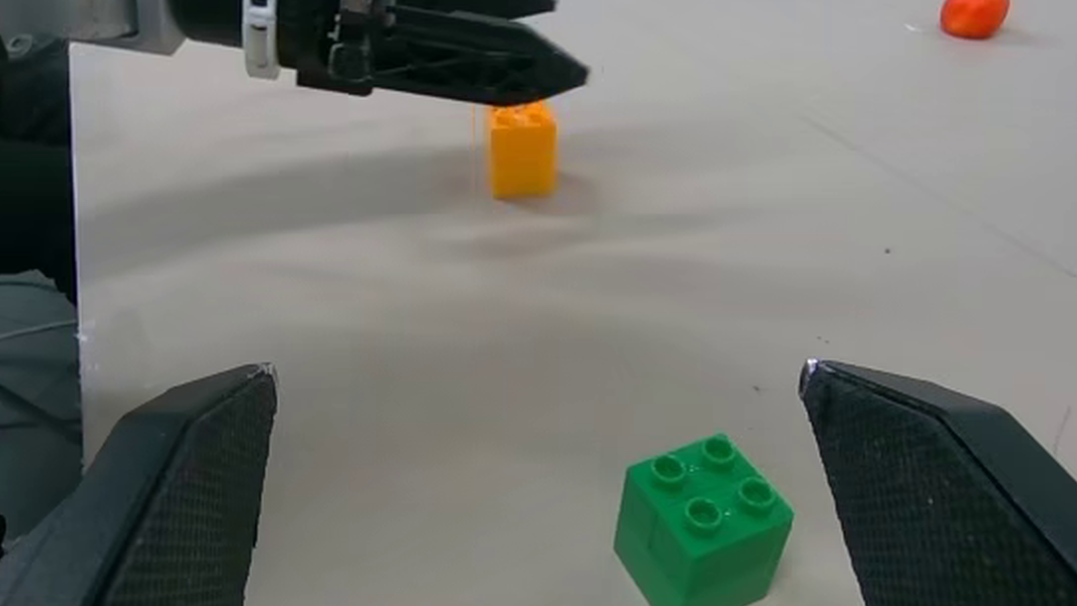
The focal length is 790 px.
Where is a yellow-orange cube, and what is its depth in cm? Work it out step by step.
Pixel: (521, 131)
Endpoints: (488, 149), (555, 149)
Span in pixels = 555 - 488 = 67 px
True span ≈ 3.1 cm
Depth = focal length * true span / span in pixels = 790 * 3.1 / 67 = 36.6 cm
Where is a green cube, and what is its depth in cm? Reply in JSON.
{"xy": [701, 525], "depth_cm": 18.6}
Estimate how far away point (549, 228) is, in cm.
35.4
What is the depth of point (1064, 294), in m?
0.31
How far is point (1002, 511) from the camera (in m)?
0.07
